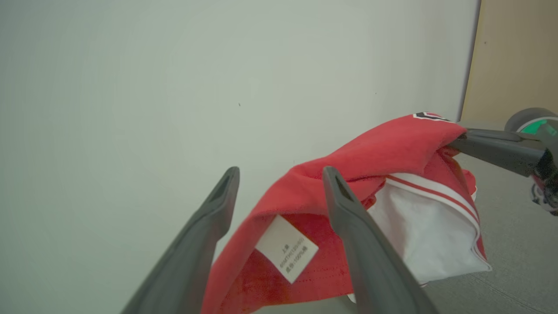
(1) What's the depth of the surface at column 424, row 238 in this frame?
Solution: Roughly 7.1 in.
(2) From where this photo was taken, how far away is the surface at column 146, row 64?
Solution: Roughly 15.8 in.
(3) distance from camera to the surface at column 125, row 266?
Solution: Roughly 18.5 in.
